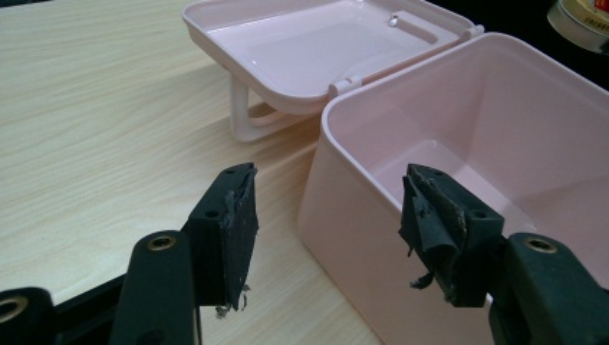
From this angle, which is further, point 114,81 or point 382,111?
point 114,81

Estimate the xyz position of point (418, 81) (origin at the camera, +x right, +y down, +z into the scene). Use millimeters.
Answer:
(84, -67, 229)

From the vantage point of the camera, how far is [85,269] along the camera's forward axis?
0.22 m

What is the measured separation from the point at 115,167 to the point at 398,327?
25.5 centimetres

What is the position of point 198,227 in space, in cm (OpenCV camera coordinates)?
(-2.4, 1.3, 7.2)

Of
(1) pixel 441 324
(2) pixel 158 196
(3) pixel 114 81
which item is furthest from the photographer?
(3) pixel 114 81

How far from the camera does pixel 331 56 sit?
26.5 cm

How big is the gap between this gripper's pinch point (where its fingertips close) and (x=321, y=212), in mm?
90

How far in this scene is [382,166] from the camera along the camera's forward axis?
1.029 feet

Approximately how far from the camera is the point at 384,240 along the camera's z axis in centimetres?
15.9

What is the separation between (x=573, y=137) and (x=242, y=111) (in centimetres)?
27.1

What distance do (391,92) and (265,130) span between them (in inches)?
4.95

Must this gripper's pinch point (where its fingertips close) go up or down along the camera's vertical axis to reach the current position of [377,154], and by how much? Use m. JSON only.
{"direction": "up", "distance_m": 0.024}

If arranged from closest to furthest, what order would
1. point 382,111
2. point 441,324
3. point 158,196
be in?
point 441,324 → point 382,111 → point 158,196

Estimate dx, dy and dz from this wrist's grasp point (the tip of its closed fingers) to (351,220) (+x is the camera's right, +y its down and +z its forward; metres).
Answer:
(0.017, 0.020, 0.063)

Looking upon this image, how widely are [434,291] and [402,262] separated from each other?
0.02m

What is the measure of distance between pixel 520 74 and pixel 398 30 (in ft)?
0.38

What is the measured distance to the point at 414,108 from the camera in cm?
26.1

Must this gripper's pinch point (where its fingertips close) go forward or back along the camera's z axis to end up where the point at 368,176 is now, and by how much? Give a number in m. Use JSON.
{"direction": "forward", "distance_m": 0.033}

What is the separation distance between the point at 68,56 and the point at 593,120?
499 millimetres

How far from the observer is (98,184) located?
257mm

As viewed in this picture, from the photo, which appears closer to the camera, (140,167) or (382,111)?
(382,111)

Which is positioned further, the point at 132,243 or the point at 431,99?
the point at 431,99

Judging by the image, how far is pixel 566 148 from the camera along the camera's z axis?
0.26 meters

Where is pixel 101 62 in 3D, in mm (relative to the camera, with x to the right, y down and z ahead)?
(-225, -122, 342)

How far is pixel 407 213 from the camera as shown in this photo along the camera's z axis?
98 millimetres

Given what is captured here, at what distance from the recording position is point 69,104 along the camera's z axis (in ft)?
0.99
